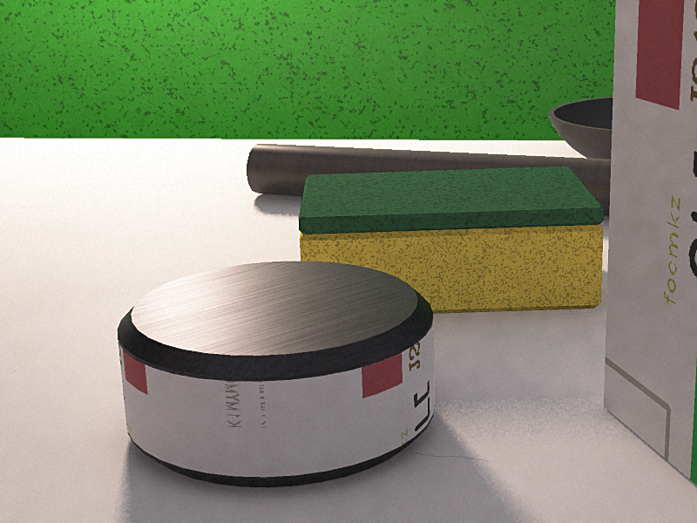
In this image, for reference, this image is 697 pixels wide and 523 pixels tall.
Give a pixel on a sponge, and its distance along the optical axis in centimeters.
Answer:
(463, 234), 39.3 centimeters

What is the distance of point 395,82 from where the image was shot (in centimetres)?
96.3

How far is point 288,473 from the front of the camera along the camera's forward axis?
0.28 m

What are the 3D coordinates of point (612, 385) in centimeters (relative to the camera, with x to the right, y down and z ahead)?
(7.2, 3.4, 31.6)

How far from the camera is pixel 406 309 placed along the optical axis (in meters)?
0.30

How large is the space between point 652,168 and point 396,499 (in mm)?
101

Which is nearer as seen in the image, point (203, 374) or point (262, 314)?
point (203, 374)

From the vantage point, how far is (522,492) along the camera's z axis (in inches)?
10.99

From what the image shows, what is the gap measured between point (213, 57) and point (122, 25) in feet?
0.28

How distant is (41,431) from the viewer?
32.2cm

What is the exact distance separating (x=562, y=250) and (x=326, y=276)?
10.0 cm

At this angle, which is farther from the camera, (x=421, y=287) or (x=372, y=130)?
(x=372, y=130)

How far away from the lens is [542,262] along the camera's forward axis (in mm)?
395

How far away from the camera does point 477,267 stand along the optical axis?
39.6 cm

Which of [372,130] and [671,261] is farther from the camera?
[372,130]

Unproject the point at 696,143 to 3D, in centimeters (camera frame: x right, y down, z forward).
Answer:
(7.9, -2.7, 26.1)

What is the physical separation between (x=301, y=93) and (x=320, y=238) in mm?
604

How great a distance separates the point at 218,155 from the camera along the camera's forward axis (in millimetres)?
680
